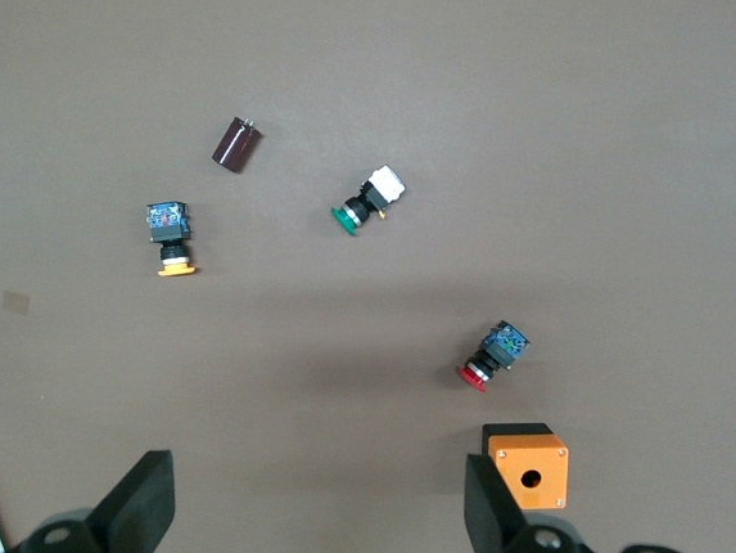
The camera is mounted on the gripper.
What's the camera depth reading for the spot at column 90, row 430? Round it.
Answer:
roughly 0.58 m
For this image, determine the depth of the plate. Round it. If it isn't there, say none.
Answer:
none
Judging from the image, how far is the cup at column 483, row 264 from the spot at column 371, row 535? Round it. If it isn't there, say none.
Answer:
none
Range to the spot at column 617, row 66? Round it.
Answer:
roughly 0.53 m
